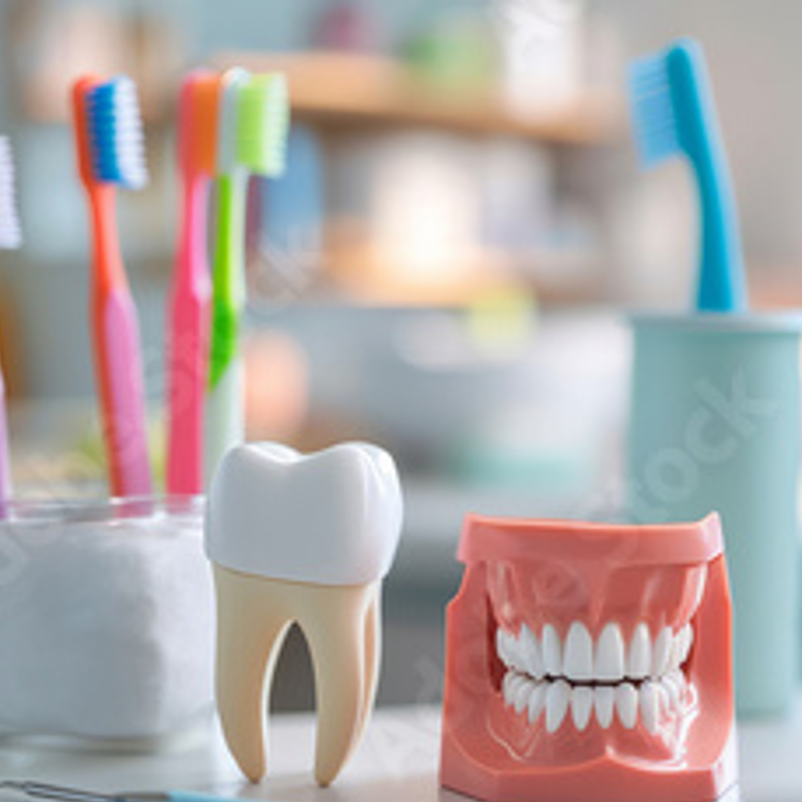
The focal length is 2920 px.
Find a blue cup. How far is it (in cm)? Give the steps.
Pixel: (730, 474)
Edge pixels: (695, 313), (779, 712)
Size in pixels = √((779 − 695)² + (712 − 313)²) = 408 px
True size ≈ 10.9 cm
Distance = focal length × true size ÷ size in pixels = 2920 × 10.9 ÷ 408 = 78.0 cm
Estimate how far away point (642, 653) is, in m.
0.651
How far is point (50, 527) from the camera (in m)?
0.690
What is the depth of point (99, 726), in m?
0.694
